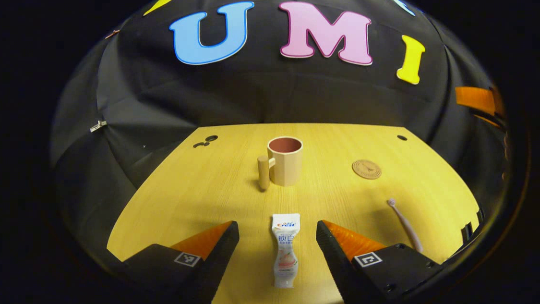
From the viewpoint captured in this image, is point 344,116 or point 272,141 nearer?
point 272,141

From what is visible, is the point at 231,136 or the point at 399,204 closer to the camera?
the point at 399,204

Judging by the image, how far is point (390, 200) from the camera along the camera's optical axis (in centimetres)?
25.7

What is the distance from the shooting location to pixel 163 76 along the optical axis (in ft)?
1.500

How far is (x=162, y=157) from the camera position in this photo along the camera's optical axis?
63.5cm

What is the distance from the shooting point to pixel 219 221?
0.870ft

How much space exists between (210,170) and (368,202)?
41.6 centimetres

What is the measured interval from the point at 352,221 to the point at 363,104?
534mm

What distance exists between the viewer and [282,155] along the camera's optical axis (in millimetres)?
300

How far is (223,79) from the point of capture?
1.657ft

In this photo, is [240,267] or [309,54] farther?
[309,54]

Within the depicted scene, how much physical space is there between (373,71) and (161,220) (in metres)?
0.852

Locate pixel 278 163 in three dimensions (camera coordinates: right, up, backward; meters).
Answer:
(0.018, -0.026, -0.312)

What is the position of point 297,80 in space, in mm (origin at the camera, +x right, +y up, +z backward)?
(97, 295, -496)

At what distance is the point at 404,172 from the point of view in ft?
1.083

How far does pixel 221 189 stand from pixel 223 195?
0.072 ft

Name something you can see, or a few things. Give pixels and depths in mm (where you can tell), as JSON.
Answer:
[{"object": "white toothpaste tube", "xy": [285, 250], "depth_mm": 188}, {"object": "pink toothbrush", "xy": [404, 223]}, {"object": "wooden desktop", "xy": [202, 191], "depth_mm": 338}, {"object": "beige cup", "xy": [284, 160], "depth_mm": 305}, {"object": "round cork coaster", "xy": [366, 169], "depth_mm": 364}]

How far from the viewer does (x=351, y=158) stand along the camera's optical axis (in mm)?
419
